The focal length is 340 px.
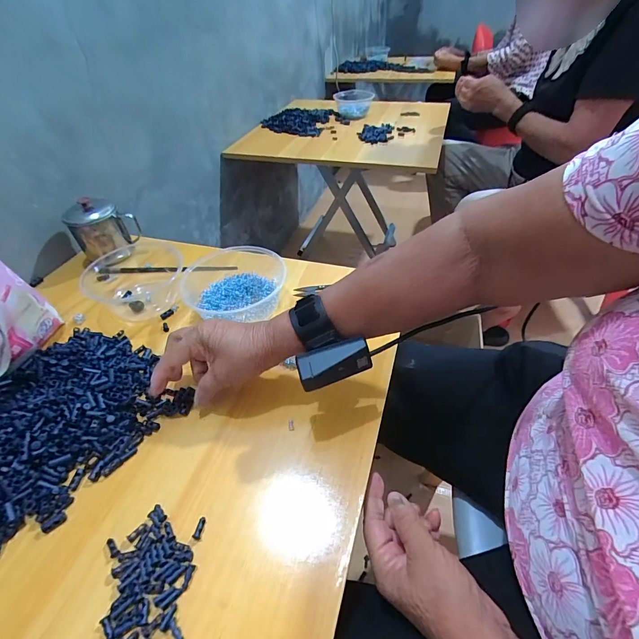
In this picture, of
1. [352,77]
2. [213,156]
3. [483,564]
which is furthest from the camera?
[352,77]

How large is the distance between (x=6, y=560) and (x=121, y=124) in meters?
0.689

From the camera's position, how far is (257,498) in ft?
1.041

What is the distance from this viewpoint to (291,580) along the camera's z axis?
27.4cm

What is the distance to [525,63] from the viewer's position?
4.904 feet

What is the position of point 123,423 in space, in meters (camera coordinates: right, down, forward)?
(-0.210, 0.111, 0.368)

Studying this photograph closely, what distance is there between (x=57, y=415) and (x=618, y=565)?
46.3 cm

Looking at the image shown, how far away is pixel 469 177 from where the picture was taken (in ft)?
3.600

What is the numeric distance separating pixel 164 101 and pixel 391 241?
0.954m

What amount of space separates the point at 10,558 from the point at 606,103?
1165 mm

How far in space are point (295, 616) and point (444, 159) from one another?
3.764 ft

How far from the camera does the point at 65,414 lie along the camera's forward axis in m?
0.359

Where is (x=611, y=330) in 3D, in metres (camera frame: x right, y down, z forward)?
(0.189, 0.007, 0.223)

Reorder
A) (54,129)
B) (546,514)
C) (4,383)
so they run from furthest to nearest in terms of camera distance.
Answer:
(54,129) → (4,383) → (546,514)

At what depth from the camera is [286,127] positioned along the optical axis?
104.9cm

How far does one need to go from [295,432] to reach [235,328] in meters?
0.125

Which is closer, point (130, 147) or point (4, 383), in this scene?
point (4, 383)

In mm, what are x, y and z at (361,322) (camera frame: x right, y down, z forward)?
(41, 3, 336)

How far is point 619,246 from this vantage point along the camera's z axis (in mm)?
207

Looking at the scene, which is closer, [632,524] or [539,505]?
[632,524]

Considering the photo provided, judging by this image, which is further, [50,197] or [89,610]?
[50,197]

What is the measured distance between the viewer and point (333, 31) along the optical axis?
1.466 m

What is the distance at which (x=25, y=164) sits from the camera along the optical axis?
0.526m
